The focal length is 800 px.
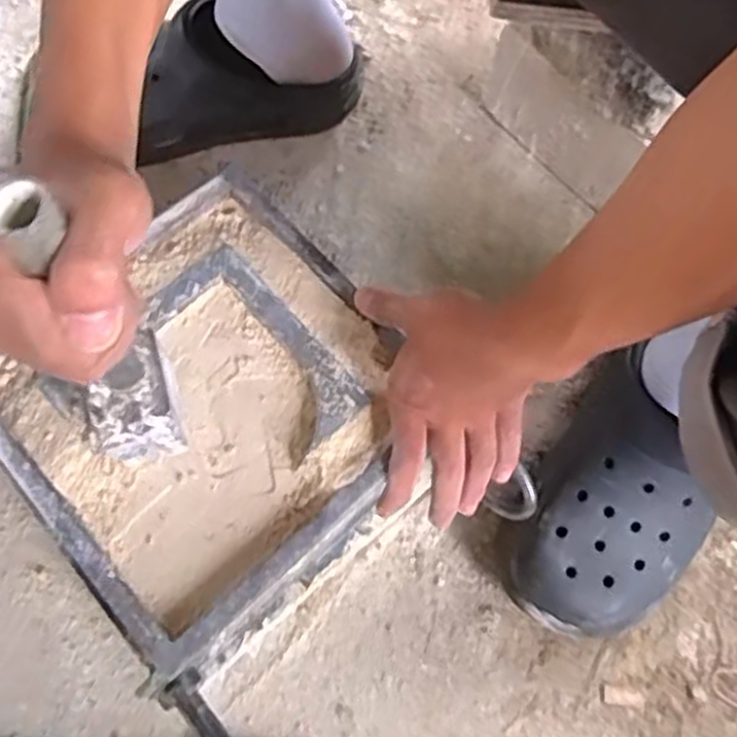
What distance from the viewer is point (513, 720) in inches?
22.10

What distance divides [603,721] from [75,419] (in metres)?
0.399

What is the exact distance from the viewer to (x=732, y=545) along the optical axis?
0.606 meters

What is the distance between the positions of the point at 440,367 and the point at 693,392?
0.436ft

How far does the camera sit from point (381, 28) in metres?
0.728

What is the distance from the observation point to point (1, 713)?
53.8 cm

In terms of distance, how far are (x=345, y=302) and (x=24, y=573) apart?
0.975 ft

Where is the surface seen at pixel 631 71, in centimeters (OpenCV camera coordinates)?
(17.9, -20.4, 53.6)

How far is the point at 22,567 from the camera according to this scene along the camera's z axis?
1.846 ft

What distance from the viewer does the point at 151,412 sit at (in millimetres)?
414

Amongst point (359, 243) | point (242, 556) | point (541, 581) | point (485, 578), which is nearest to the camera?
point (242, 556)

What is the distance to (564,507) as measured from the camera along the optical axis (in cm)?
54.0

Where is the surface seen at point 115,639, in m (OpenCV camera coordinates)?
(-0.174, 0.184, 0.557)

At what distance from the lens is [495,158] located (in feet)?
2.233

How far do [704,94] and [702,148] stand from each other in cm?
2.0

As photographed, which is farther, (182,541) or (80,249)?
(182,541)

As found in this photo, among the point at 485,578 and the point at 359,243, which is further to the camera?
the point at 359,243

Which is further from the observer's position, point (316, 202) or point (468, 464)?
point (316, 202)

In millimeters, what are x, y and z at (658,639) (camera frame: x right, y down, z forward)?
(200, 186, 583)

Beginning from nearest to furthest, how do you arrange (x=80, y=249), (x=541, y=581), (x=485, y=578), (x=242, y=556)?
(x=80, y=249) < (x=242, y=556) < (x=541, y=581) < (x=485, y=578)

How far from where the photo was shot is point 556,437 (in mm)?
627

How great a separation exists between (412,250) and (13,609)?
402 millimetres

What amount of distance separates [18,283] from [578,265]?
0.207m
